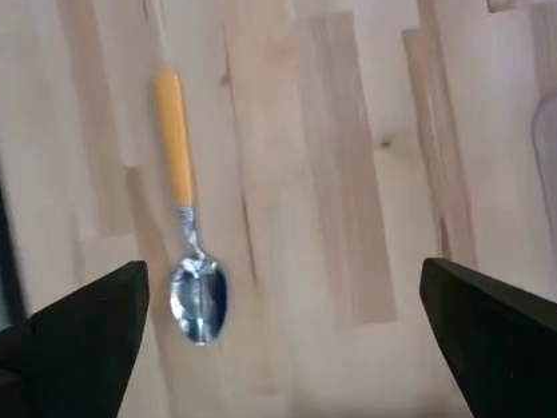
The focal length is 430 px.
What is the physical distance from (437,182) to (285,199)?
0.344ft

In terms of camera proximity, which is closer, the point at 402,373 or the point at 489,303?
the point at 489,303

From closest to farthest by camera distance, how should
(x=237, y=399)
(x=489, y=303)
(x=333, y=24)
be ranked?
(x=489, y=303)
(x=333, y=24)
(x=237, y=399)

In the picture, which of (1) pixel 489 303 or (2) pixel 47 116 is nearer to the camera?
(1) pixel 489 303

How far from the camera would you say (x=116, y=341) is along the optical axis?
0.279ft

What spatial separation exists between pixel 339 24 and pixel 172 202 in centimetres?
17.0

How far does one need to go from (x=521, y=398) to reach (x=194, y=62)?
0.28 metres

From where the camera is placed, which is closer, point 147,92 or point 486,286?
point 486,286

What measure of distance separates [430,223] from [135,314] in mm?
253

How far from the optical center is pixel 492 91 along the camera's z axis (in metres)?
0.30

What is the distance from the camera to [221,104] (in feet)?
1.00

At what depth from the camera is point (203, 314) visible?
0.30 metres

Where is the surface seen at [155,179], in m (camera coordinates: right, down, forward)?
(-0.090, -0.021, 0.313)

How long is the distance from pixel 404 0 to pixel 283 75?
3.67 inches

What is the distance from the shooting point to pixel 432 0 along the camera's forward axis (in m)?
0.29

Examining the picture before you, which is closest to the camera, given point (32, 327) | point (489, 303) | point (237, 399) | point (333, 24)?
point (32, 327)

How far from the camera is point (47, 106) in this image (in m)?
0.31

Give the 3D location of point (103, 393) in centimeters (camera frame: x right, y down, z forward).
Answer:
(-3.3, 3.5, 8.0)

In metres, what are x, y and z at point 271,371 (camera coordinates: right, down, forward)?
(-0.005, 0.120, 0.322)

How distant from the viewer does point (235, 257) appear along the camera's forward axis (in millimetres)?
315

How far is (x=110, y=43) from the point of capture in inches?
12.02

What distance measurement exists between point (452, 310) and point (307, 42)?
0.24m

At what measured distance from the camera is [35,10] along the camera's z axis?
0.30 meters
